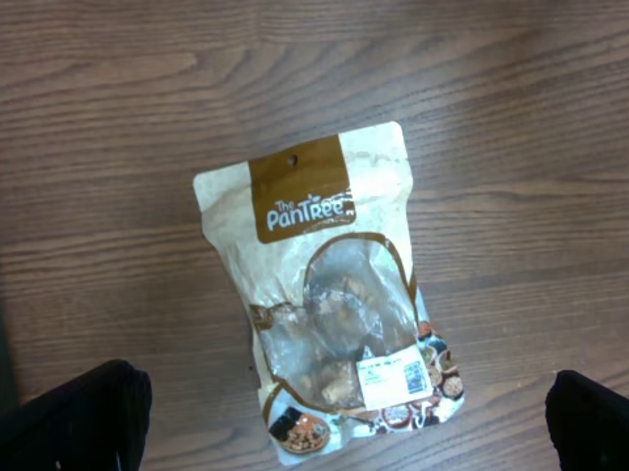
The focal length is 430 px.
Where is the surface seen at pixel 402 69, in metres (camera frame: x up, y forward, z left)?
(0.127, 0.321, -0.068)

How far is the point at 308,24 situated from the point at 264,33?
0.110ft

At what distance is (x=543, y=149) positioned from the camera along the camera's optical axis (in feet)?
1.08

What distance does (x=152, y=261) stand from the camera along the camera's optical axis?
12.82 inches

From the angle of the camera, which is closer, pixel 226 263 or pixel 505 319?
pixel 226 263

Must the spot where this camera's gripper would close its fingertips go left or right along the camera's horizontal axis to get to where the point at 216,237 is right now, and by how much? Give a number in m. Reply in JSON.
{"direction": "left", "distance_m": 0.077}

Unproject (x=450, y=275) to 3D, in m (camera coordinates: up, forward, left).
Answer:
(-0.032, 0.333, -0.109)

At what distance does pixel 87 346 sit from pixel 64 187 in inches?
4.64

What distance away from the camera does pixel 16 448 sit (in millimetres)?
65

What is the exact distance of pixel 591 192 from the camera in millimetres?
332

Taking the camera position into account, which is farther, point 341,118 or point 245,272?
point 341,118

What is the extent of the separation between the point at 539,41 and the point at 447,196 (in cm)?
14.4

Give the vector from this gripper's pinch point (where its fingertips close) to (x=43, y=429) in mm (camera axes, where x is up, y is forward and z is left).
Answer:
(3, -24, 49)

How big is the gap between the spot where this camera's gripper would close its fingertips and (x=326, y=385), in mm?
225

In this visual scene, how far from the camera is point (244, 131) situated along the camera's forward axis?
0.32 m

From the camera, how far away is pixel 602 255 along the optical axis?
13.24 inches

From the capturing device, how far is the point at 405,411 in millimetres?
302

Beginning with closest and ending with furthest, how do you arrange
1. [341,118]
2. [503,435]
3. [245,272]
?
[245,272] < [341,118] < [503,435]

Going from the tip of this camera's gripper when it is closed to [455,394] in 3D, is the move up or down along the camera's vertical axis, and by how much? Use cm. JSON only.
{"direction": "down", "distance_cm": 8.4}

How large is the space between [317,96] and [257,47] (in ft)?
0.18

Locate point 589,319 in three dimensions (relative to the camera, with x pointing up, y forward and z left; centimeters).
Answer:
(-7.1, 34.0, -23.1)

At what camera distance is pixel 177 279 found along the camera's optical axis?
327 mm

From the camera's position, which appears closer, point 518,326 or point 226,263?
point 226,263

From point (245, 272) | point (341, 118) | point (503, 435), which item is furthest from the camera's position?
point (503, 435)

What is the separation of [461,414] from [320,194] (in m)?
0.22

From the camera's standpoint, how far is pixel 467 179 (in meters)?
0.33

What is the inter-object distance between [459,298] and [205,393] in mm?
213
